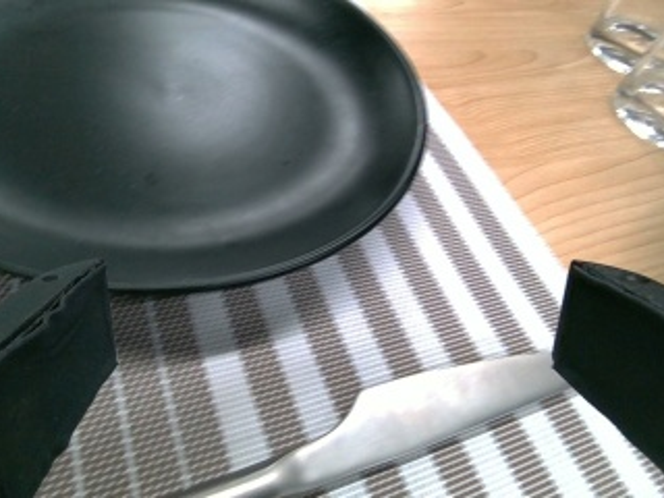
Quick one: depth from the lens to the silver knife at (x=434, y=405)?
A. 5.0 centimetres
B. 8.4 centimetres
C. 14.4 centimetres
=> C. 14.4 centimetres
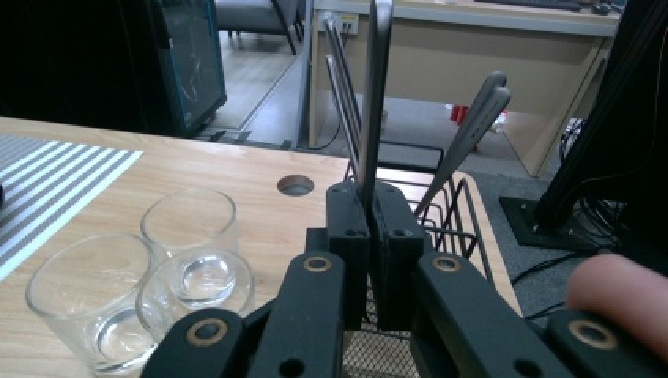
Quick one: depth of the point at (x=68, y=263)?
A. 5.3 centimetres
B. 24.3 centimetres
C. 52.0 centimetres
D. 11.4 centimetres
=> B. 24.3 centimetres
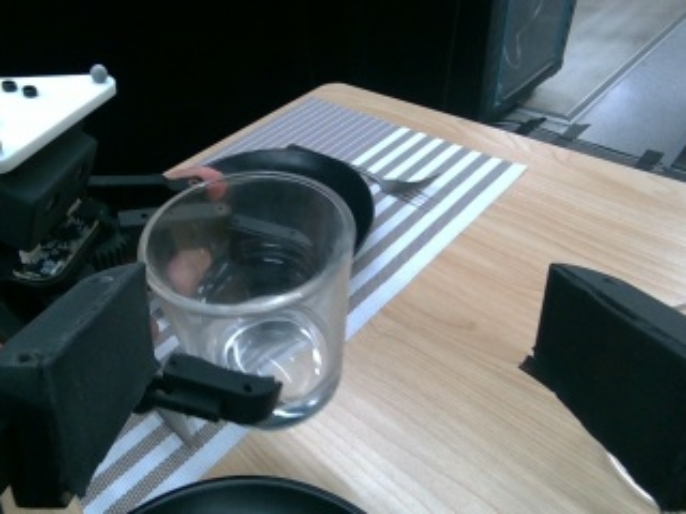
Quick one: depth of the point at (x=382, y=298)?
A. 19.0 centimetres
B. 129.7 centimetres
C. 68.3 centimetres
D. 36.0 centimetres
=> D. 36.0 centimetres
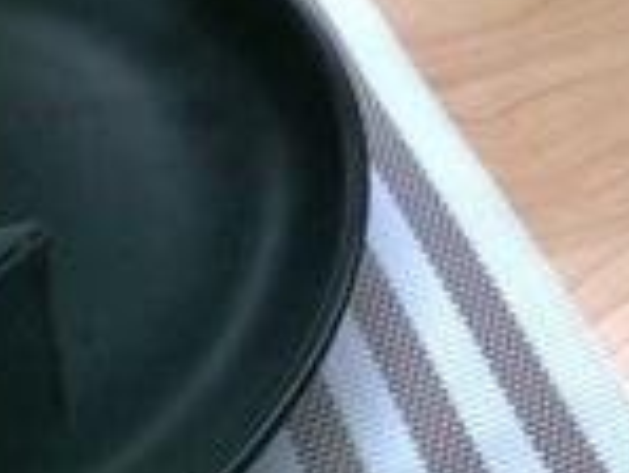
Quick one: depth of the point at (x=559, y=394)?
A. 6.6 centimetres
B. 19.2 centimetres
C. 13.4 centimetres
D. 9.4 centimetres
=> B. 19.2 centimetres
